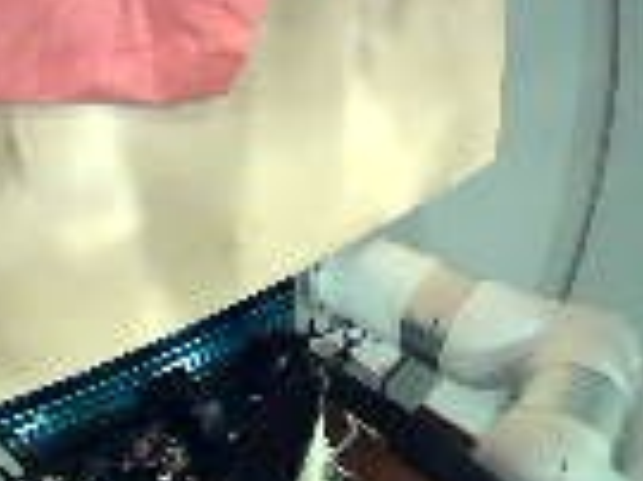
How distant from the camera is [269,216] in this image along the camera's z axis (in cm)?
27.4

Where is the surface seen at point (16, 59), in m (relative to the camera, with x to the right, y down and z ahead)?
(-0.139, -0.078, 0.114)

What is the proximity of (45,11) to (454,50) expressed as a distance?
0.420 metres

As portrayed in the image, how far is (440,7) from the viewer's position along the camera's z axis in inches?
13.40

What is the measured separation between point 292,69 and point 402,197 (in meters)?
0.213

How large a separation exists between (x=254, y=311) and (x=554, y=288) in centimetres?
107.3

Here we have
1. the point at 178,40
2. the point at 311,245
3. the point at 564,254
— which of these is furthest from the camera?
the point at 564,254

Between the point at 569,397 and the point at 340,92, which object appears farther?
the point at 340,92

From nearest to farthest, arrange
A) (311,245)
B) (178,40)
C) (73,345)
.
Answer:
(178,40)
(73,345)
(311,245)

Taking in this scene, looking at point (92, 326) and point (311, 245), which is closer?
point (92, 326)

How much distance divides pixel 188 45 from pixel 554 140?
103.2 cm

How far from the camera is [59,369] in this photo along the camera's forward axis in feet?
0.644

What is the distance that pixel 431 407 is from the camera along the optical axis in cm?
153.3

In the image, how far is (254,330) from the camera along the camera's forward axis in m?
0.380

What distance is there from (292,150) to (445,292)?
0.178 meters

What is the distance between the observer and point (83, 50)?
0.131 m

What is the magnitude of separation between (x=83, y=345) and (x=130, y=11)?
0.669 feet

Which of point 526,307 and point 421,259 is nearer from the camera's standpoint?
point 526,307

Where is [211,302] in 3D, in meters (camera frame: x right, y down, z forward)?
(-0.081, 0.049, 0.266)

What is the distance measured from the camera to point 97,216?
0.182 m

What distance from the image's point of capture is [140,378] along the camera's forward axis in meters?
0.299

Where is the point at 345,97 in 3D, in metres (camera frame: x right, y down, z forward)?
(0.022, -0.117, 0.285)

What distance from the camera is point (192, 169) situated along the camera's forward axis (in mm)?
214
